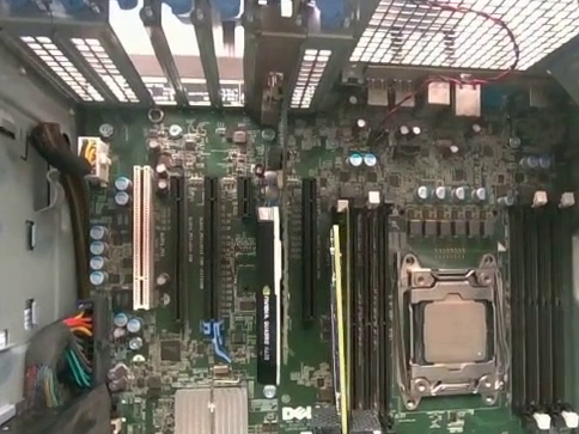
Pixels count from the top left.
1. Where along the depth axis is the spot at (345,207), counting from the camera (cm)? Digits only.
29.0
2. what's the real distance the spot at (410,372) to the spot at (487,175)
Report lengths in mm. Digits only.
144
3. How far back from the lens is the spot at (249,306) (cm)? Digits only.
29.9
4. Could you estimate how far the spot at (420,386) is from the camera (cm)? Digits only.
29.9
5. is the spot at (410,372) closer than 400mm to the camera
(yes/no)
Yes.
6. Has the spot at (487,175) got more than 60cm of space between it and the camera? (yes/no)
No.
